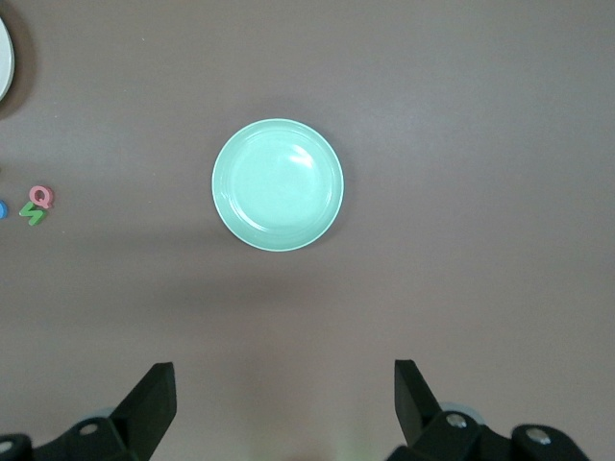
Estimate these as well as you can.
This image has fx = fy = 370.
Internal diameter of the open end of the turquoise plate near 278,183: 18.7 cm
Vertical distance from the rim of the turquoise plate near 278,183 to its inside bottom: 1.9 cm
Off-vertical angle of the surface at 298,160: 89 degrees
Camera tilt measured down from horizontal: 80 degrees
